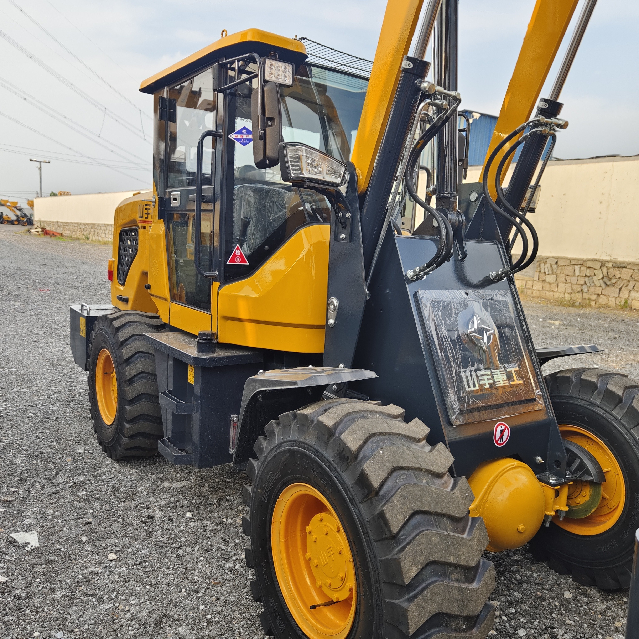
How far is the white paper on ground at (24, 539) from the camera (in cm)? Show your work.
Edge pixels: (10, 535), (37, 535)
Real span ≈ 15.0 cm
Apparent span = 37 - 10 = 27 px
Focal length ≈ 570 px
Depth = focal length × real span / apparent span = 570 × 15.0 / 27 = 316.7 cm
